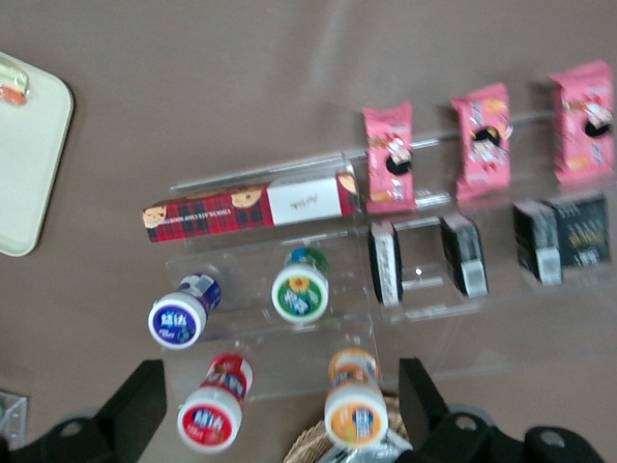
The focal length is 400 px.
By my estimate, the surface at (x=453, y=206) is 51.7 cm from the camera.
The surface at (x=87, y=309) appears at a camera distance of 59.9 cm.
In camera coordinates, the surface at (x=348, y=192) has a depth of 41.6 cm.
The camera is separated from the surface at (x=23, y=383) by 63.8 cm.
The depth of the surface at (x=155, y=352) is 60.5 cm.
Relative to the camera, the surface at (x=456, y=327) sits at a depth of 55.8 cm.
The picture puts the surface at (x=304, y=200) at a depth of 42.2 cm.
The surface at (x=23, y=383) and the surface at (x=304, y=200) are 57.2 cm apart.
